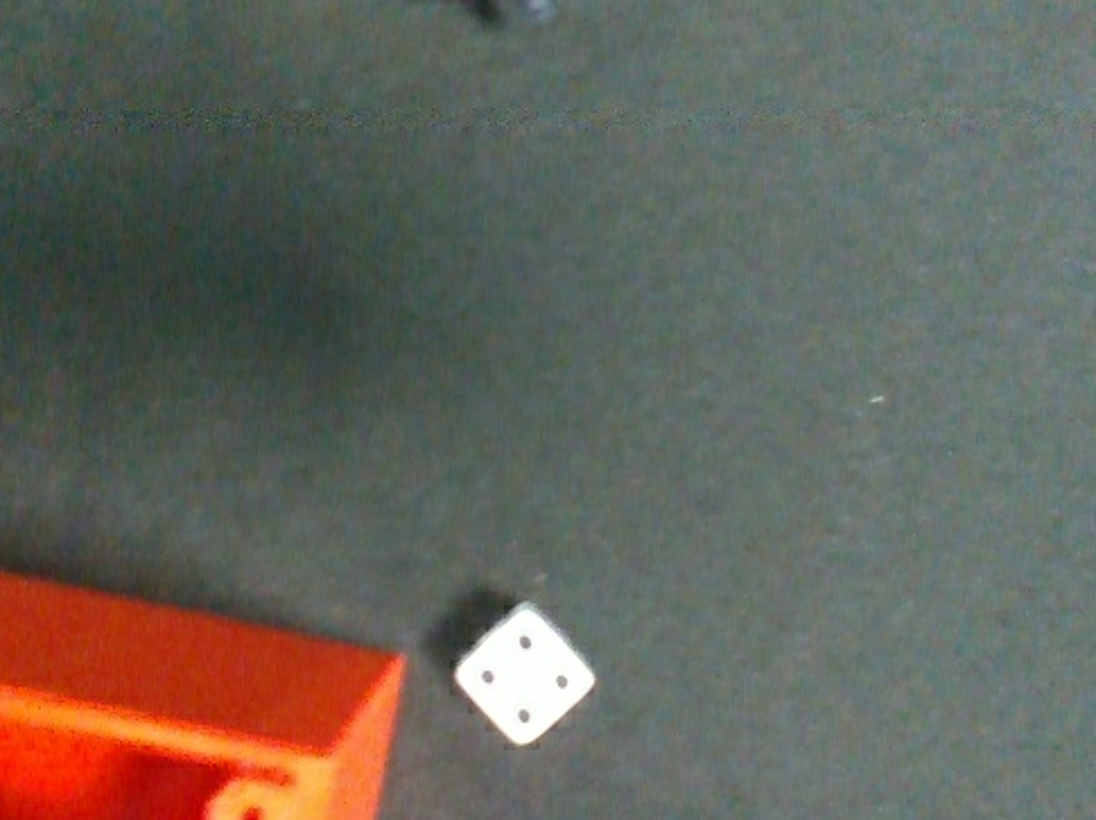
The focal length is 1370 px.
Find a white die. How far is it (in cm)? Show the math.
Location: (525, 676)
Edges: (483, 634), (563, 714)
Span in the image = sqrt((563 - 483)^2 + (714 - 634)^2) = 113 px
Physical span: about 1.8 cm
Depth = focal length * physical span / span in the image = 1370 * 1.8 / 113 = 21.8 cm
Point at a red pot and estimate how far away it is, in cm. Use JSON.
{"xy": [75, 798], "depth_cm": 23.3}
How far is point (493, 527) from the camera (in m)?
0.233
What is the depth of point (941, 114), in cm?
23.0
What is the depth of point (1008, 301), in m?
0.230
